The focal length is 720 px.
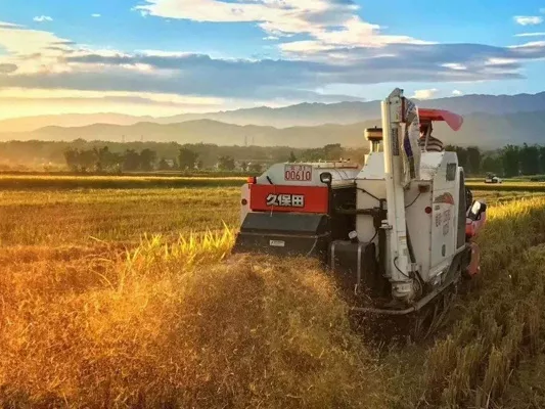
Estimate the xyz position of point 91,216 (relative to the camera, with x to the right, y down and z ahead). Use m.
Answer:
(-5.14, 0.33, 20.43)

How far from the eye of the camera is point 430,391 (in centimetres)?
602

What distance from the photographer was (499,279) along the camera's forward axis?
1163cm

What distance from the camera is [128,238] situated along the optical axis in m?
16.6

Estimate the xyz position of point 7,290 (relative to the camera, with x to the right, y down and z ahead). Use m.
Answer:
(-3.09, 1.01, 8.41)

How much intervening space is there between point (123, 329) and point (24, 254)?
846cm

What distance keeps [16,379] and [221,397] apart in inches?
60.4

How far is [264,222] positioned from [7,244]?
938 centimetres

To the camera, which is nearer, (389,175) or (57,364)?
(57,364)

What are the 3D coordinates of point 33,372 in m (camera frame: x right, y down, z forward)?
(-1.79, 1.26, 5.38)

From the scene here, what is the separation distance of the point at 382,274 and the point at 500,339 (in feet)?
4.72

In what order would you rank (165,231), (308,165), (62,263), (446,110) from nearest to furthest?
(308,165), (446,110), (62,263), (165,231)

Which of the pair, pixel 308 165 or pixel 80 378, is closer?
pixel 80 378

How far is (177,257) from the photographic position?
31.9ft

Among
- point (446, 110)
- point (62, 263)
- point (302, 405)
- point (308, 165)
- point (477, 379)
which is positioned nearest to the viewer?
point (302, 405)

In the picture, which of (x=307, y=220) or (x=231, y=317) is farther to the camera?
(x=307, y=220)

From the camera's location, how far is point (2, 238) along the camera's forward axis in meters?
15.8

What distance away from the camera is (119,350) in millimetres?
5410

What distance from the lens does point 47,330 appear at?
573cm

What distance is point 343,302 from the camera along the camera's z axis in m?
6.56

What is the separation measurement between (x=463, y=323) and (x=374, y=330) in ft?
4.11

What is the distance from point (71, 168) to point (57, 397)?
6467cm

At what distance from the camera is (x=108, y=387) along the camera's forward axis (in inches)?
209
